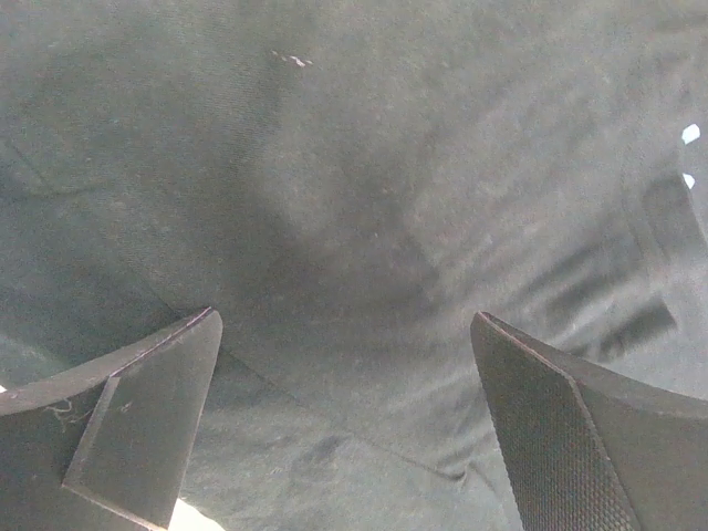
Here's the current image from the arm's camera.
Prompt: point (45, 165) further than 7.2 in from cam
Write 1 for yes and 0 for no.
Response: 0

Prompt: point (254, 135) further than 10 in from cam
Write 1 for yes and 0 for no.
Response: 0

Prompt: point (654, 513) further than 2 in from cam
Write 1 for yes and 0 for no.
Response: 1

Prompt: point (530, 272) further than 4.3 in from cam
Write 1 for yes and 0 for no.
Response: 1

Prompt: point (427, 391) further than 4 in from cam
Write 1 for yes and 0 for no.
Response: 1

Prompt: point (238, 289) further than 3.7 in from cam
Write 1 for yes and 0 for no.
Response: 1

